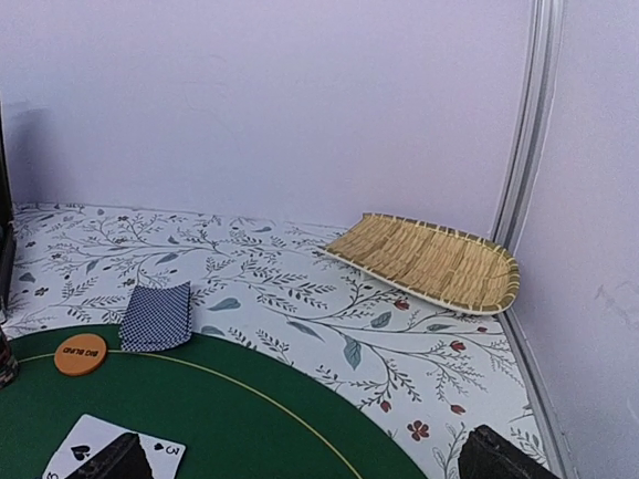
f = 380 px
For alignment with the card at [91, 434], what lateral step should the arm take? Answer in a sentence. The side offset from the fingertips to the card at [91, 434] works out to 0.143 meters left.
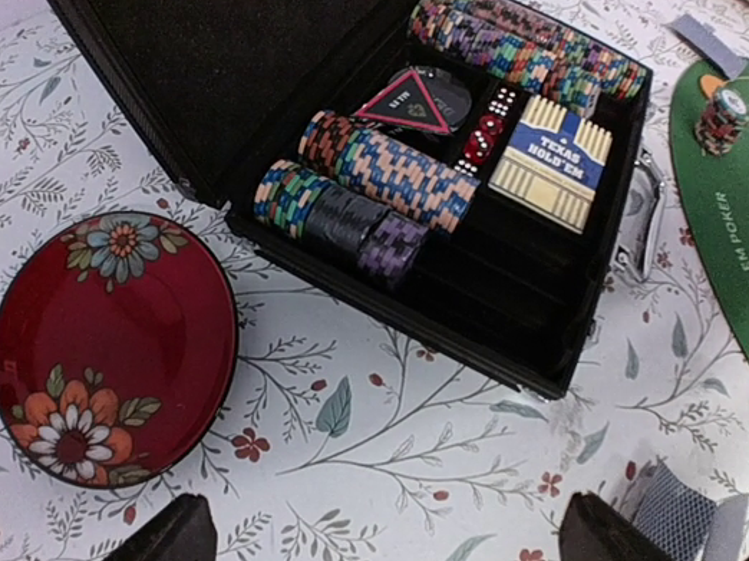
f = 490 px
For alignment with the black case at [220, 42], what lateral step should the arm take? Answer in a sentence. The side offset from the fingertips to the black case at [220, 42] works out to 0.087 meters left.
